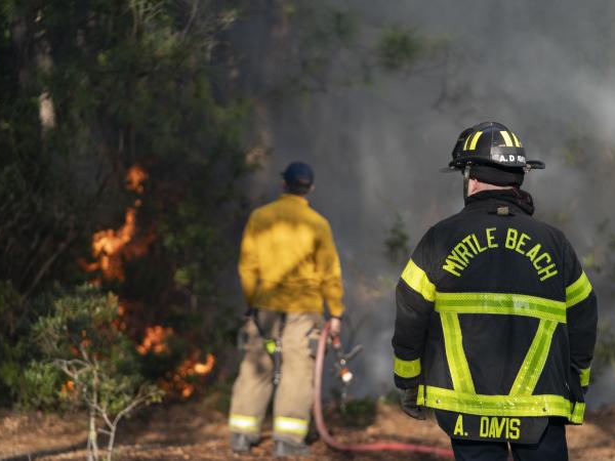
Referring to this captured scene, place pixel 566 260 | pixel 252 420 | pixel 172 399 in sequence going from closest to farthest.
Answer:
pixel 566 260, pixel 252 420, pixel 172 399

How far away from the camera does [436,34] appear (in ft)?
61.5

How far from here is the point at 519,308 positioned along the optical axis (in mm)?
7096

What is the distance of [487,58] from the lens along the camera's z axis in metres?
18.9

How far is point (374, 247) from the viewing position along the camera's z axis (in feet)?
62.3

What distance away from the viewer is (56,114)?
567 inches

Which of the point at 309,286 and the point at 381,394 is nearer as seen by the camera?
the point at 309,286

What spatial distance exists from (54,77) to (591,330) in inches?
283

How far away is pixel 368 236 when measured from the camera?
19155 millimetres

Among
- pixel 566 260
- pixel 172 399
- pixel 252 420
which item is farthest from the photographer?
pixel 172 399

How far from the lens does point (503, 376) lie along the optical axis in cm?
709

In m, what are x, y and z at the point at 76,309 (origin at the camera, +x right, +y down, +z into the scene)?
(-1.61, 0.55, 14.41)

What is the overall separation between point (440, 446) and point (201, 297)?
347 centimetres

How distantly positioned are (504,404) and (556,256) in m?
0.57

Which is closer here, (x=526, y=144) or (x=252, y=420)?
(x=252, y=420)

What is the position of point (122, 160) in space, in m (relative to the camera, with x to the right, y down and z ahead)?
(-1.50, -0.57, 16.85)

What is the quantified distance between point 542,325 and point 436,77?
12.2 metres

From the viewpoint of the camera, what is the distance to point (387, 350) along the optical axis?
18.8 metres

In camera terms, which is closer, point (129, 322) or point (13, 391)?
point (13, 391)

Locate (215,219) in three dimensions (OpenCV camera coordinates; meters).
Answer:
(-0.80, -0.09, 18.08)

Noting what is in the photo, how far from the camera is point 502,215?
724cm

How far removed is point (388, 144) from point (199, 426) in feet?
13.3

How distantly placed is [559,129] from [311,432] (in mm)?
4400
